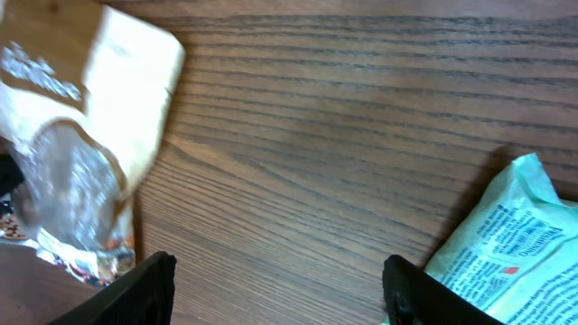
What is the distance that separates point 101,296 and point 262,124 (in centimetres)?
12.1

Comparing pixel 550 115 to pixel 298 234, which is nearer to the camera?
pixel 550 115

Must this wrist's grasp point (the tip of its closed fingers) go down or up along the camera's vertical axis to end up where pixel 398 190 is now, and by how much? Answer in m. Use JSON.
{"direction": "up", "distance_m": 0.019}

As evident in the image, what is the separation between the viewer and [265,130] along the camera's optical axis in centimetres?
17.2

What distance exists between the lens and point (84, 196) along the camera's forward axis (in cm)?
21.4

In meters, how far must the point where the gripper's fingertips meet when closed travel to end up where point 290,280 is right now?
0.120

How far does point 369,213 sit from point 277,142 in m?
0.067

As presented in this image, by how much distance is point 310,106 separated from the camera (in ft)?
0.520

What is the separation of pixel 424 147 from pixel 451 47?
47 millimetres

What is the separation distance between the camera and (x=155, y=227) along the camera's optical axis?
0.760 feet

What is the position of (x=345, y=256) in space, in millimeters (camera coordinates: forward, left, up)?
(183, -37, -60)

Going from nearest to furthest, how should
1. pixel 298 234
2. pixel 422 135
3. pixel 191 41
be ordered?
pixel 422 135, pixel 191 41, pixel 298 234

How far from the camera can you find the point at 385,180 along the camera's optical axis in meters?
0.158

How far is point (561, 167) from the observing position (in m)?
0.130

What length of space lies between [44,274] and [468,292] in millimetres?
397

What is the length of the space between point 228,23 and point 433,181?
0.137m

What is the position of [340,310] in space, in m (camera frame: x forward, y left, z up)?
(0.199, -0.037, -0.102)

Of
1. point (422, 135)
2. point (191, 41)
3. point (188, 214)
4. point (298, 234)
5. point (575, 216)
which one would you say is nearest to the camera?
point (575, 216)

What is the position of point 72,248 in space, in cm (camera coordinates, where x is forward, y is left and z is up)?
(23.6, 17.4, -7.1)

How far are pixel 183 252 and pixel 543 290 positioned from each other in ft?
0.722

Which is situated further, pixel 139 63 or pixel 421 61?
pixel 139 63

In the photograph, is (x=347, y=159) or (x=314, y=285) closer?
(x=347, y=159)

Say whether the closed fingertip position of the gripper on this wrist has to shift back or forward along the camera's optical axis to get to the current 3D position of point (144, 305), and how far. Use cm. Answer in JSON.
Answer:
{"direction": "back", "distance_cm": 2.0}

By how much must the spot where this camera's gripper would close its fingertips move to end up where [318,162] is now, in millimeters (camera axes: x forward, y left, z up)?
(73, -18, 34)

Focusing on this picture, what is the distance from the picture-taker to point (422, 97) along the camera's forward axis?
139 mm

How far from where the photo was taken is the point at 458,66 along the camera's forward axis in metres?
0.130

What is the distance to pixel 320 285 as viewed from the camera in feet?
0.647
